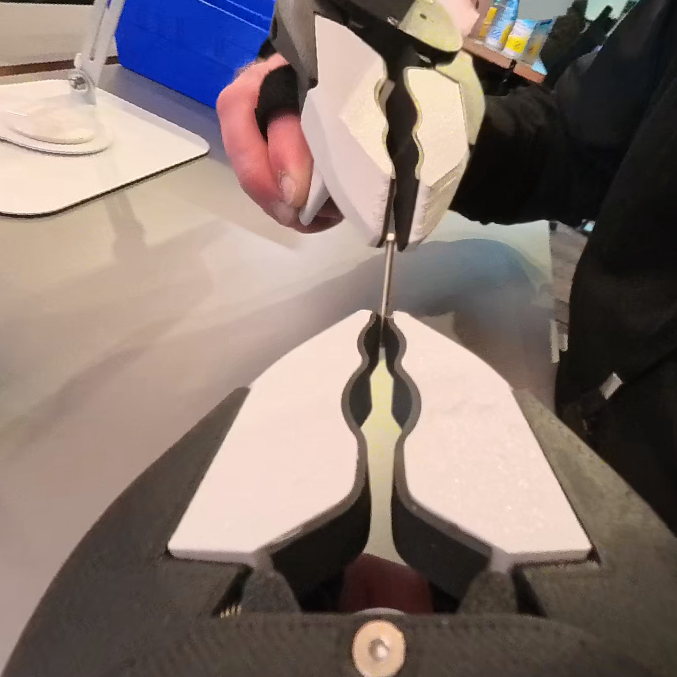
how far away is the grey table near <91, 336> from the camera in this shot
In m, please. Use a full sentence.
Measured from the camera, the grey table near <91, 336> is 0.255 m away.
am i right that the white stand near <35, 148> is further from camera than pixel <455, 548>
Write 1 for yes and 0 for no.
1
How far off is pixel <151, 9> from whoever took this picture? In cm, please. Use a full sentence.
The camera is separated from pixel <151, 9> by 50.0 cm.
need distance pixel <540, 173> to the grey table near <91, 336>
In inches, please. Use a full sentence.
A straight line from pixel <540, 173> to the grey table near <91, 336> would be 14.3 in long.
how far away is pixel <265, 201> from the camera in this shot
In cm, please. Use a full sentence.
Pixel <265, 201> is at a depth of 19.4 cm.
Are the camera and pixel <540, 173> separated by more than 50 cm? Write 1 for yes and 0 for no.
0
